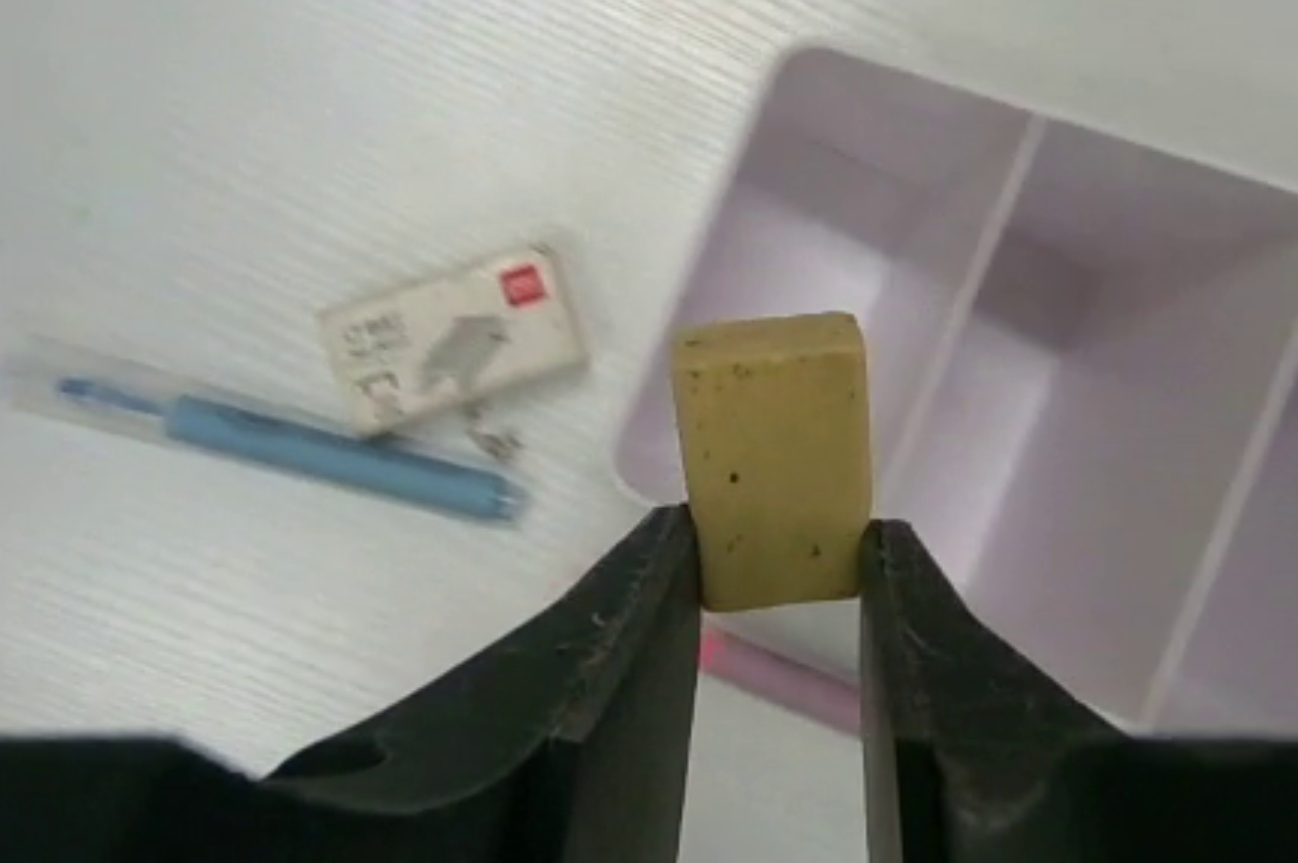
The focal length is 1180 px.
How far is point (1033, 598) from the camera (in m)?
0.254
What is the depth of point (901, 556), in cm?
12.7
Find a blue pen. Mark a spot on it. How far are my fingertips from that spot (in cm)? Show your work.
Where the fingertips would meet: at (778, 539), depth ≈ 14.9 cm
Blue pen: at (206, 423), depth ≈ 26.6 cm
Forward = object depth − fingertip depth = 26.6 − 14.9 = 11.7 cm
Right of the fingertips ≈ -13.4 cm
Down from the fingertips ≈ -1.2 cm
Distance = √(forward² + right² + down²) = √(11.7² + (-13.4)² + (-1.2)²) = 17.8 cm
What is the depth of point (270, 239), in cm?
27.5
